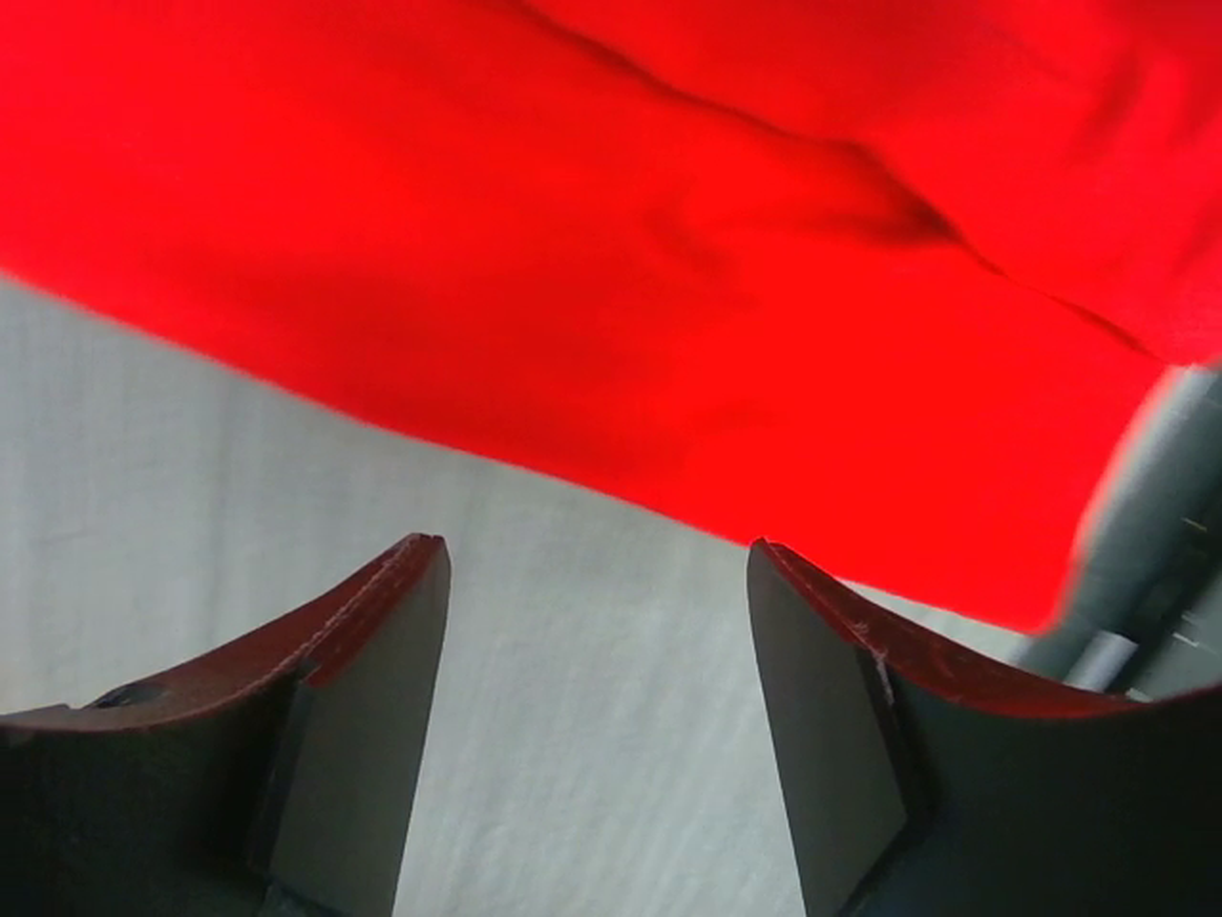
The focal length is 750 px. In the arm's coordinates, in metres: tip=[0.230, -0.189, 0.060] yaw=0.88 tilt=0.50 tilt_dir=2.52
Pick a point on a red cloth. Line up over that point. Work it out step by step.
Red cloth: at (837, 277)
Where the gripper would land: (603, 470)
Gap right in the picture ≈ 0.054 m
Gap up in the picture ≈ 0.048 m
Picture right, in the arm's axes = (cos(yaw), sin(yaw)) = (cos(0.88), sin(0.88)) = (0.637, 0.771)
Picture up, in the arm's axes = (-sin(yaw), cos(yaw)) = (-0.771, 0.637)
Move = gap right × picture right + gap up × picture up = 0.054 × (0.637, 0.771) + 0.048 × (-0.771, 0.637) = (-0.003, 0.072) m
New position = tip + move = (0.230, -0.189) + (-0.003, 0.072) = (0.227, -0.117) m
Distance to move = √((-0.003)² + 0.072²) = 0.072 m
Lined up before the move (within 0.02 m)? 0.072 ≥ 0.02, so no
